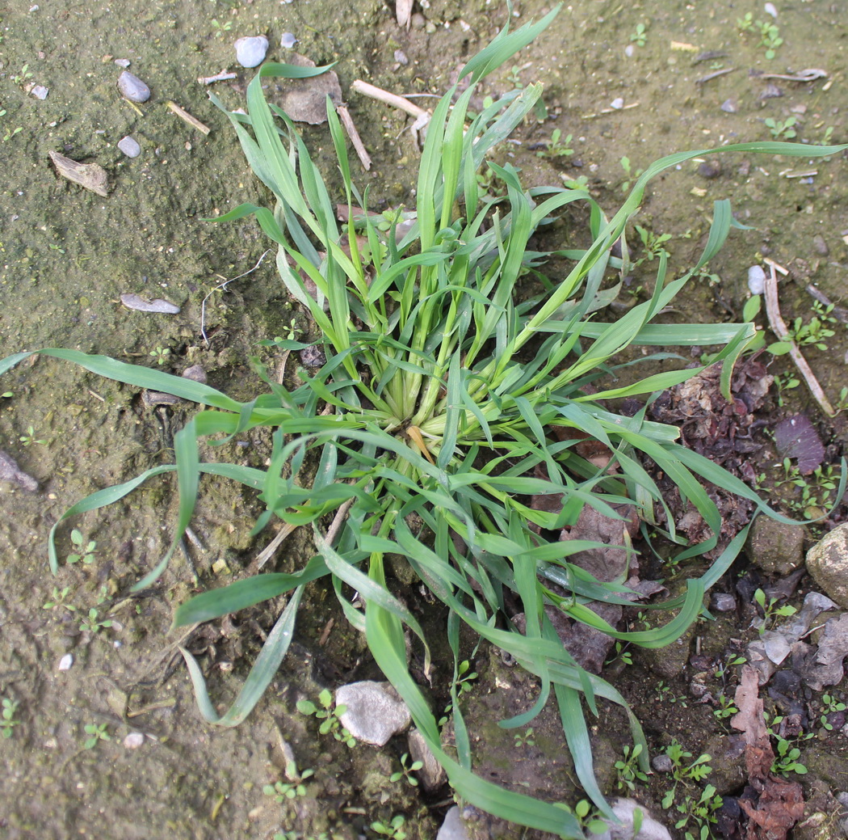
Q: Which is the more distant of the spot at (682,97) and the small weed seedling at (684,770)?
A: Between the spot at (682,97) and the small weed seedling at (684,770), the more distant from the lens is the spot at (682,97).
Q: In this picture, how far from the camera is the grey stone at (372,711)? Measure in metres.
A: In this image, the depth of the grey stone at (372,711) is roughly 0.373 m.
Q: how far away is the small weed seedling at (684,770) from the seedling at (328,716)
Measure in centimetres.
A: Measured point to point, the seedling at (328,716) and the small weed seedling at (684,770) are 18.3 cm apart.
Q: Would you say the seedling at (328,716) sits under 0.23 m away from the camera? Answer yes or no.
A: no
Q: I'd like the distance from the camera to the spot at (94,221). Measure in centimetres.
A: The range from the camera to the spot at (94,221) is 43.3 cm.
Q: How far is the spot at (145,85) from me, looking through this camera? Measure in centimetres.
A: The spot at (145,85) appears at a camera distance of 46.3 cm.
